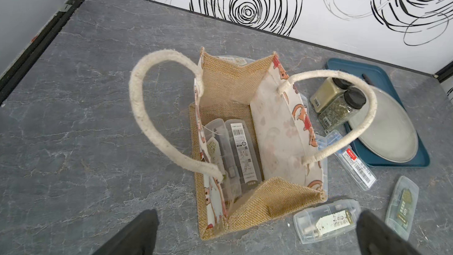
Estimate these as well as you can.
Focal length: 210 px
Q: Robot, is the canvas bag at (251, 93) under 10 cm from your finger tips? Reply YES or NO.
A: NO
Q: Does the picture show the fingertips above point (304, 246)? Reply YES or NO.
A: YES
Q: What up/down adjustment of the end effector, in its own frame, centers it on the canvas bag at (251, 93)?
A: 8.0 cm down
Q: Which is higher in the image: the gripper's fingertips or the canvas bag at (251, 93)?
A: the canvas bag at (251, 93)
